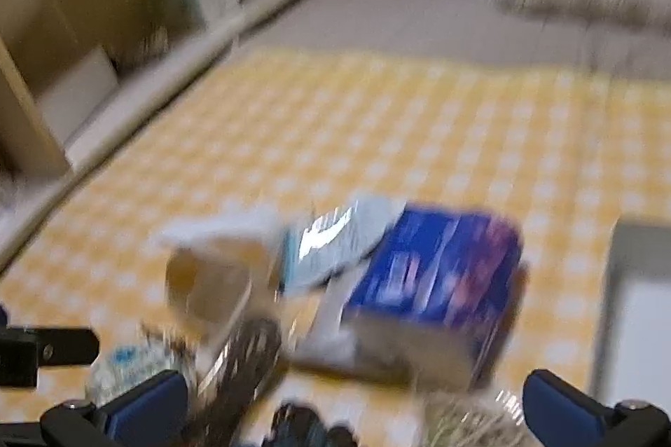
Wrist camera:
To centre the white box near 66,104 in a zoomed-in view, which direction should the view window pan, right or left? Left.
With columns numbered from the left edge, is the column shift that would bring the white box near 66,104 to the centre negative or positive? Positive.
